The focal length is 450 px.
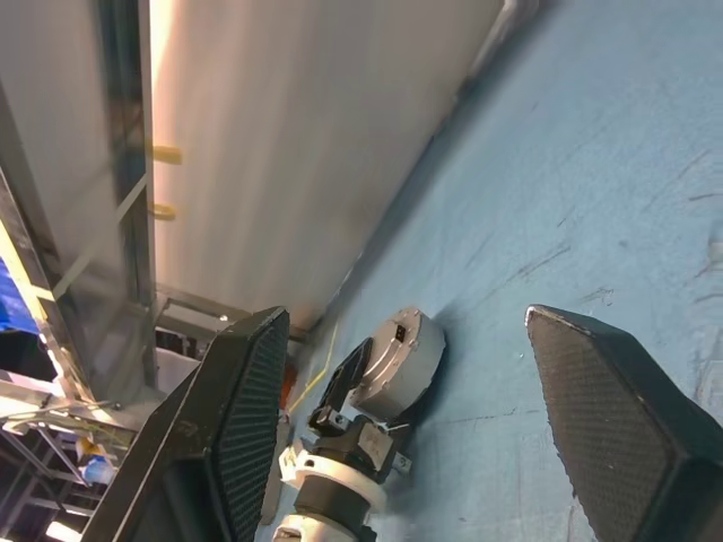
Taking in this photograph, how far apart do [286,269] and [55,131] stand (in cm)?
49.1

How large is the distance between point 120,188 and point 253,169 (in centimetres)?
19.7

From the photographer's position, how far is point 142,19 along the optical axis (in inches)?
19.40

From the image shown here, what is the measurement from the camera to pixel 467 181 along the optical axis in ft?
1.421

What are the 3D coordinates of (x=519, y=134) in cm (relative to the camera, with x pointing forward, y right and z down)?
(35.9, 13.2, -11.3)

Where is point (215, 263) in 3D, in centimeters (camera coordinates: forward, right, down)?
(92.0, -28.9, -2.1)

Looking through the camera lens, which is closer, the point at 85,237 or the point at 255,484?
the point at 255,484

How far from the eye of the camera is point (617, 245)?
20.8cm

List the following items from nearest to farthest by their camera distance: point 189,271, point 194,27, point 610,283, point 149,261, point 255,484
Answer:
point 255,484 < point 610,283 < point 194,27 < point 149,261 < point 189,271

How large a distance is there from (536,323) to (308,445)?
0.883 feet

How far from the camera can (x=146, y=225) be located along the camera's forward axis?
772 millimetres

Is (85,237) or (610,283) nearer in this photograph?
(610,283)

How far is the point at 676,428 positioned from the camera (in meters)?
0.061

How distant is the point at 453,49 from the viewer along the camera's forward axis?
0.510 meters

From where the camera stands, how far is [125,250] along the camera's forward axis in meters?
0.755

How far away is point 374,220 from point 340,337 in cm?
20.2

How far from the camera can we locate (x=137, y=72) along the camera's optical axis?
534 mm

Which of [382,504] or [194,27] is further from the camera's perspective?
[194,27]

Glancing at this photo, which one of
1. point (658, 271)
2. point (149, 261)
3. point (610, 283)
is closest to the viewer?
point (658, 271)

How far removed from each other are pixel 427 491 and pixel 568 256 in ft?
0.578

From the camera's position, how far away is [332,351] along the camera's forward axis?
2.507 feet

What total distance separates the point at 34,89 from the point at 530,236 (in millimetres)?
442

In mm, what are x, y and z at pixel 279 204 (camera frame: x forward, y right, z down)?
(767, -130, -118)
